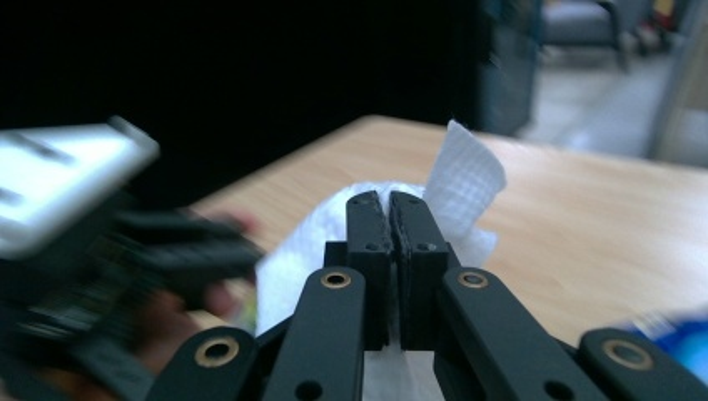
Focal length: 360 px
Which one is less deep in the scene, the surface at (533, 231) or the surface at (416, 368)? the surface at (416, 368)
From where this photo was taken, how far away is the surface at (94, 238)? 12.9 centimetres
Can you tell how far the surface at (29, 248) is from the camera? 10.6 centimetres
